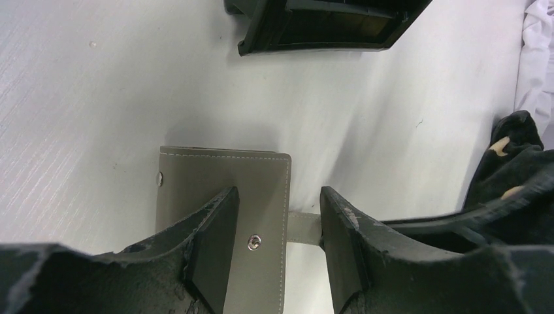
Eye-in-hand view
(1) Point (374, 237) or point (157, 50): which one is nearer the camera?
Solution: Point (374, 237)
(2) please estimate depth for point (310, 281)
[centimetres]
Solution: About 22.3 centimeters
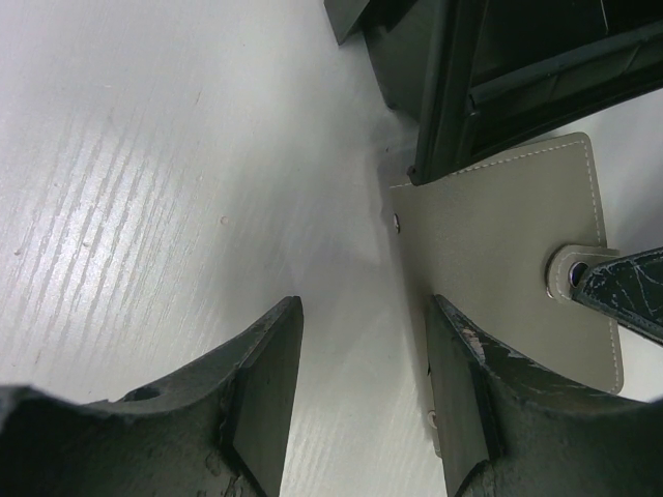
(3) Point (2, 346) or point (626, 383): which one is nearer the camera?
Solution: Point (2, 346)
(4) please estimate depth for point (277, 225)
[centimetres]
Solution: About 14.9 centimeters
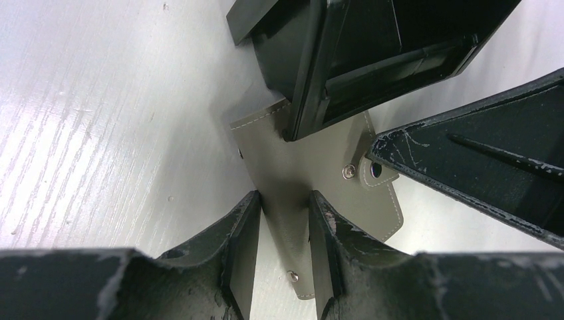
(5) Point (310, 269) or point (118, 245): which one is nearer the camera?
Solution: Point (118, 245)
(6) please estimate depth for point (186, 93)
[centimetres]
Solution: About 13.1 centimeters
